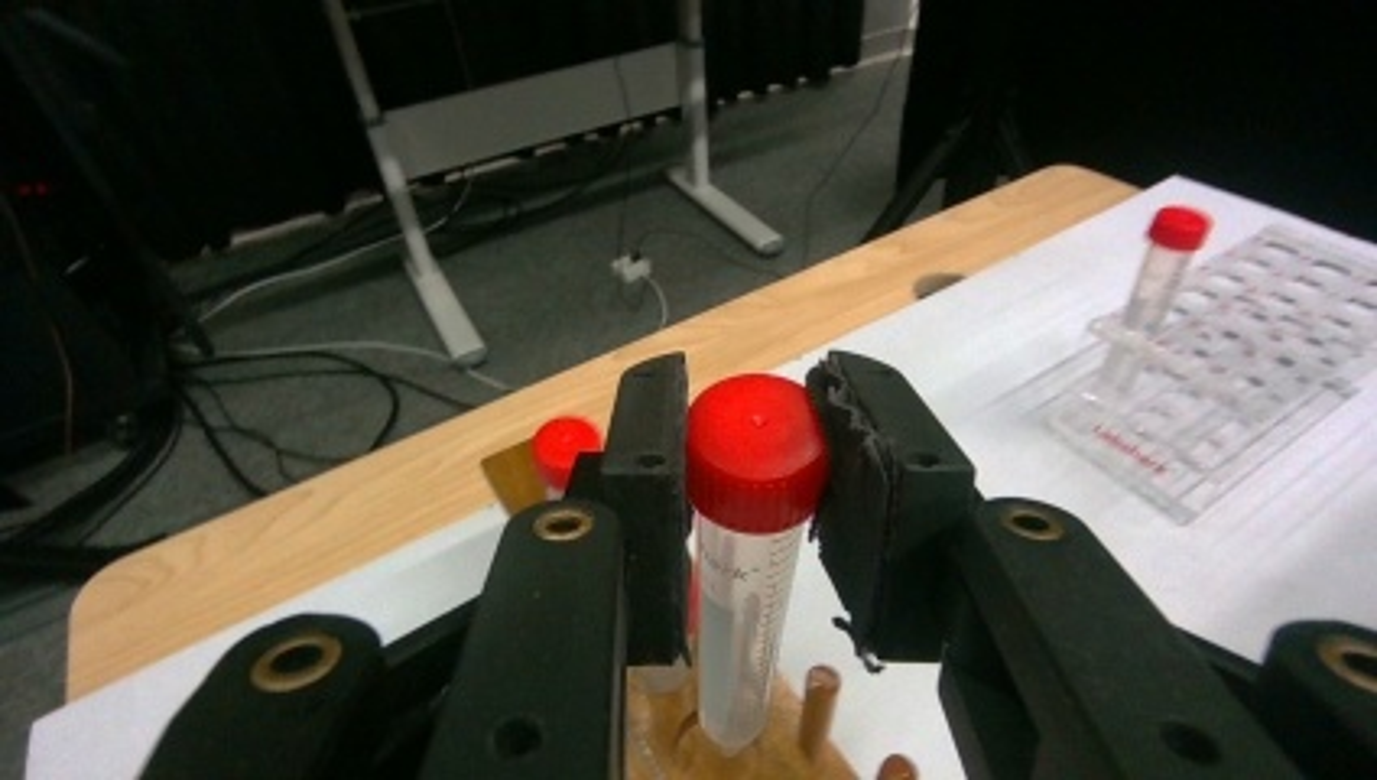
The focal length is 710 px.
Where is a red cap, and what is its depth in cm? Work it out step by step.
Pixel: (758, 446)
Edge pixels: (756, 375), (756, 531)
Apparent size = 531 - 375 = 156 px
Physical size: about 1.9 cm
Depth = focal length * physical size / apparent size = 710 * 1.9 / 156 = 8.6 cm
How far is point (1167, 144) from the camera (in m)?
1.131
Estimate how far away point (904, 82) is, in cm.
248.3
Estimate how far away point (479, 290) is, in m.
1.643
